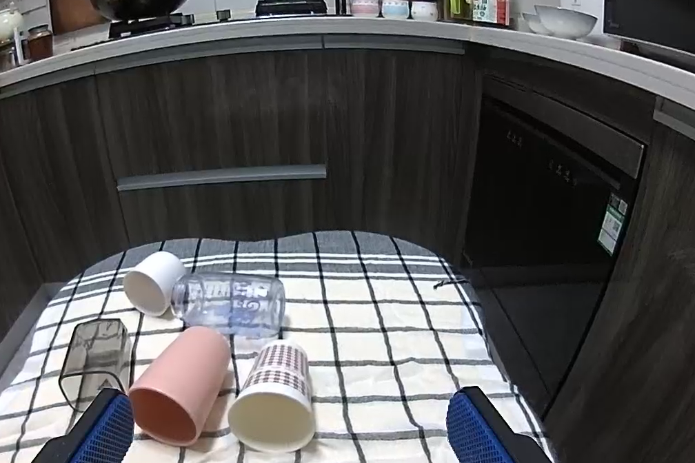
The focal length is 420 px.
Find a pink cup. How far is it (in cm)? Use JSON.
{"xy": [174, 397], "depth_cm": 32.8}
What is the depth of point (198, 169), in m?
1.108
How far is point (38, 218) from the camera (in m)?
1.189
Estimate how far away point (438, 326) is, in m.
0.484
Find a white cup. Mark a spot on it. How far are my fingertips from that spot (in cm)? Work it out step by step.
Where the fingertips would meet: at (293, 391), depth ≈ 12.9 cm
White cup: at (269, 413), depth ≈ 33.7 cm
Ahead = object depth − fingertip depth = 33.7 − 12.9 = 20.8 cm
Right of the fingertips ≈ -1.8 cm
Down from the fingertips ≈ 7.7 cm
Distance = √(ahead² + right² + down²) = √(20.8² + (-1.8)² + 7.7²) = 22.3 cm
